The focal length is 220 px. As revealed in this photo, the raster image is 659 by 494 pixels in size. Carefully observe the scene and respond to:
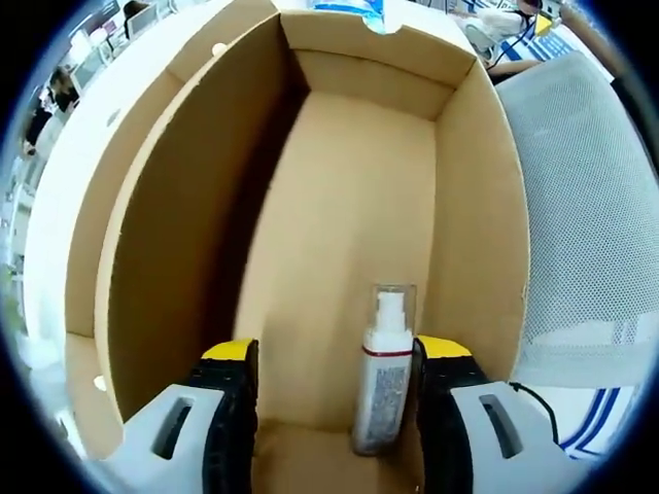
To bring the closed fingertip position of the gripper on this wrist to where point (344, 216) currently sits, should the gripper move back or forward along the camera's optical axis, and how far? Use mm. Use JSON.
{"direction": "forward", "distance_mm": 25}

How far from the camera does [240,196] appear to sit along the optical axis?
139 millimetres

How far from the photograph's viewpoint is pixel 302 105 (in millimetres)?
164

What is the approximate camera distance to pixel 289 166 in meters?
0.152

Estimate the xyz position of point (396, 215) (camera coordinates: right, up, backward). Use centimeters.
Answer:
(4.3, 2.1, -15.4)

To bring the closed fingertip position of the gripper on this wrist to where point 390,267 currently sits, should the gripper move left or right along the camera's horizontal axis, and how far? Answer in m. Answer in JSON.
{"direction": "right", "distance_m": 0.039}

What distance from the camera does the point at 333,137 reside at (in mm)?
160

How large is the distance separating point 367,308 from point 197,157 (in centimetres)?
13.5

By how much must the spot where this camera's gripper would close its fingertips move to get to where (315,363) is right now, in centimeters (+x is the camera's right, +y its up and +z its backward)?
(-1.2, -3.0, -0.6)

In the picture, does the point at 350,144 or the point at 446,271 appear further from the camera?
the point at 350,144

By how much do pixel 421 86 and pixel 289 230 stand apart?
0.159m

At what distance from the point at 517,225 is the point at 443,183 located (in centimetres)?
8.9

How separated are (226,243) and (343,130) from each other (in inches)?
4.97

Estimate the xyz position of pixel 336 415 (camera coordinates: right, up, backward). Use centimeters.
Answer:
(-0.1, -12.4, -12.3)

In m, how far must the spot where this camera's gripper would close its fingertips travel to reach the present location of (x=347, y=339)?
0.019

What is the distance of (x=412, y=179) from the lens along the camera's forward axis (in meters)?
0.161

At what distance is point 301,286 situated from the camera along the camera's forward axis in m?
0.138

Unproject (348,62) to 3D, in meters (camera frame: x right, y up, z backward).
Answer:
(0.009, 0.145, -0.127)

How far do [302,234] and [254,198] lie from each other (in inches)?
1.73

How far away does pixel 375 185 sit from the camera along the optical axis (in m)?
0.156

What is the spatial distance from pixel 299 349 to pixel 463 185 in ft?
0.497

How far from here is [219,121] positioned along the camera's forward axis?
0.301ft

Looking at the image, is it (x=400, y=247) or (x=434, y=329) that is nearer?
(x=434, y=329)

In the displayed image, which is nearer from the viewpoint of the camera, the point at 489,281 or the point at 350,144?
the point at 489,281

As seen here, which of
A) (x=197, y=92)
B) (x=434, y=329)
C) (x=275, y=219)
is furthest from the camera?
(x=275, y=219)

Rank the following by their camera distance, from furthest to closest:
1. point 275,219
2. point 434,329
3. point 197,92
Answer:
point 275,219 > point 434,329 > point 197,92

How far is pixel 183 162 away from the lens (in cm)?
7.6
